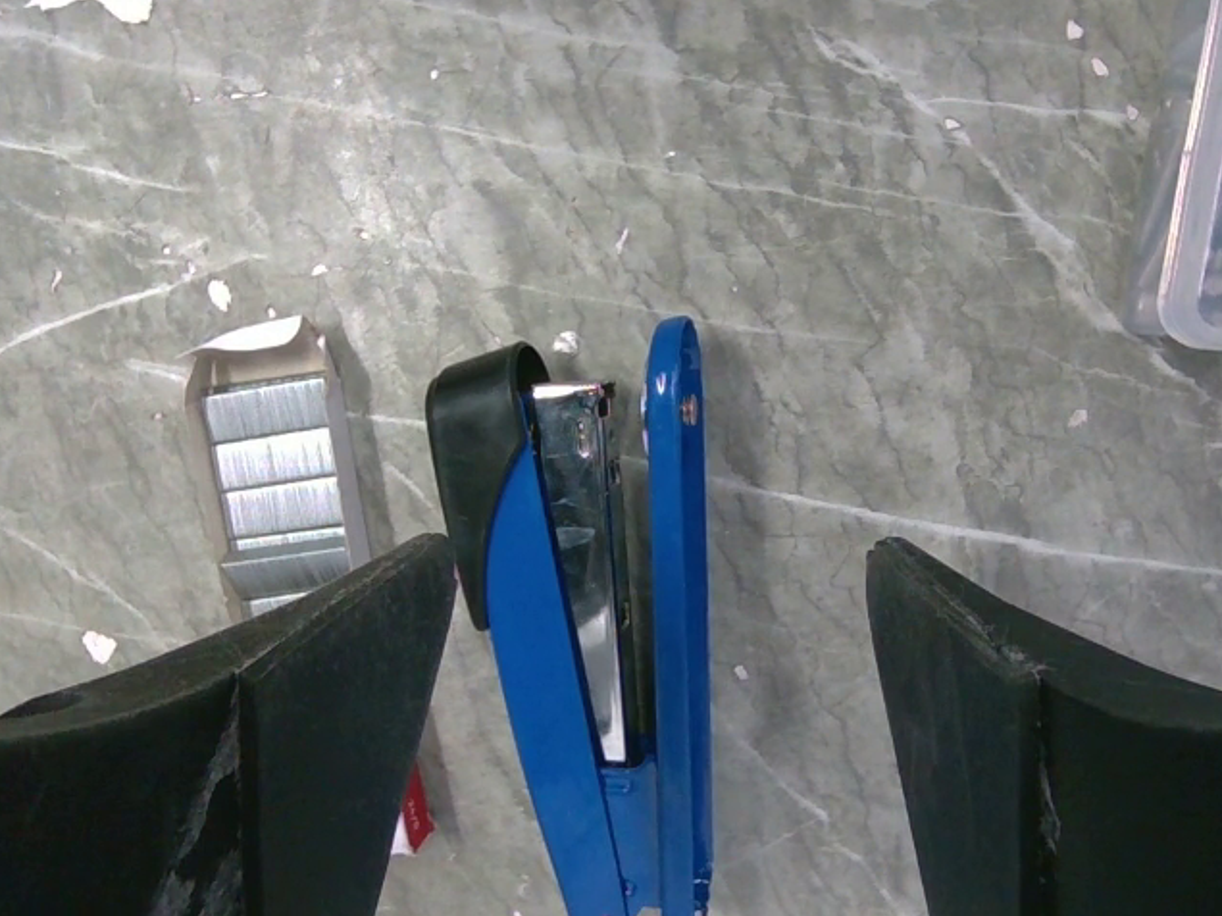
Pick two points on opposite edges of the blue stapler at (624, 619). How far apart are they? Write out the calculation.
Physical span ≈ 5.5 cm
Edges: (479, 627), (706, 616)
Apparent span = sqrt((706 - 479)^2 + (627 - 616)^2) = 227 px
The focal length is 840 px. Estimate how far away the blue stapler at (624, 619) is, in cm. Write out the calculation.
Depth = focal length * physical span / apparent span = 840 * 5.5 / 227 = 20.4 cm
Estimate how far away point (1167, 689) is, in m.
0.08
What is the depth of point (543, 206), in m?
0.21
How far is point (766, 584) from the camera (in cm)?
21.9
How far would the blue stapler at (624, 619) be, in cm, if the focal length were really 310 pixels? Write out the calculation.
Depth = focal length * physical span / apparent span = 310 * 5.5 / 227 = 7.5 cm
